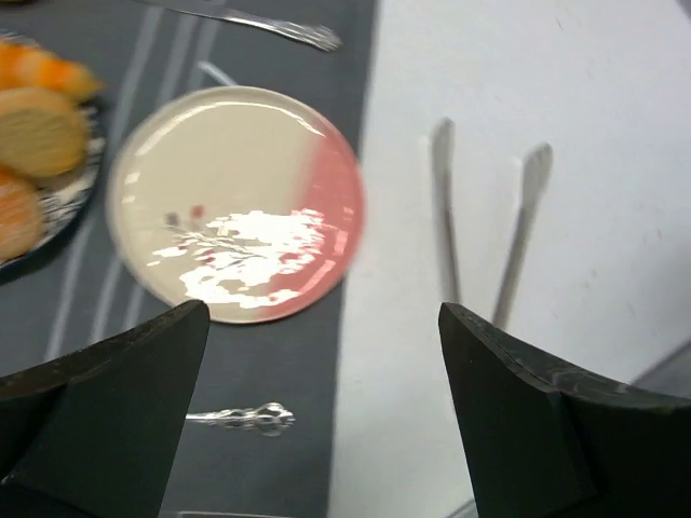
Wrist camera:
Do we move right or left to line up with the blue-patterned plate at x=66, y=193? left
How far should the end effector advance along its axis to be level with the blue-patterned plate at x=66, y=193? about 16.7 centimetres
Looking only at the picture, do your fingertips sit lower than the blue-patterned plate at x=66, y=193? yes
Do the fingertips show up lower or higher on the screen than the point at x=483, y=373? higher
